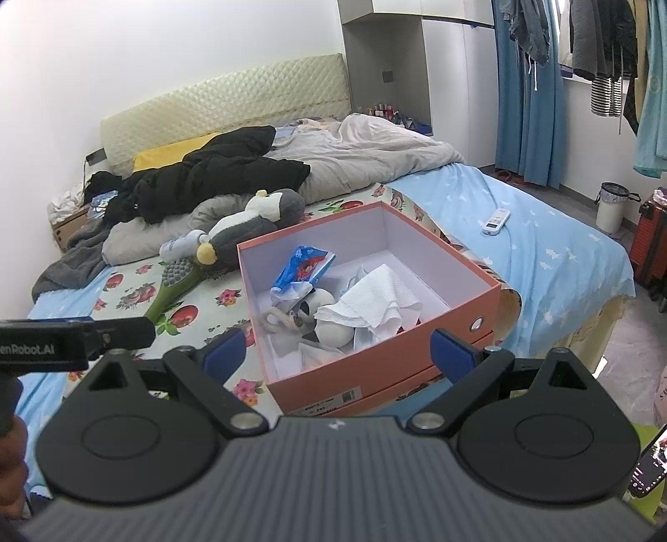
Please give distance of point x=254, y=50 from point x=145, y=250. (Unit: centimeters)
173.9 cm.
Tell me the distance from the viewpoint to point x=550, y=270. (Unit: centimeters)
52.4 cm.
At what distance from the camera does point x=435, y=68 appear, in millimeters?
1786 mm.
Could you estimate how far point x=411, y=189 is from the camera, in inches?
37.6 in.
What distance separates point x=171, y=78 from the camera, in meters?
1.677 m.
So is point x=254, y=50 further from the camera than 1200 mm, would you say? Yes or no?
Yes.
